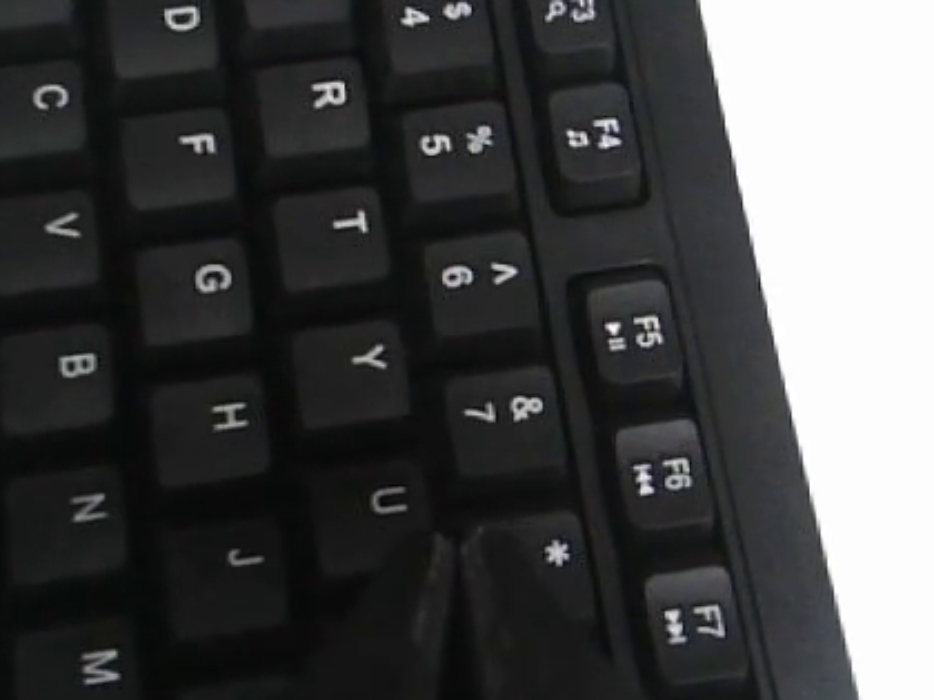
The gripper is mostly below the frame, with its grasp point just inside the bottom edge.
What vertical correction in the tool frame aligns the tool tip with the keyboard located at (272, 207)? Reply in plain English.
Go 4 cm up.
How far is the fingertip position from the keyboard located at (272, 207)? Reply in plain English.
I'd put it at 7 cm.
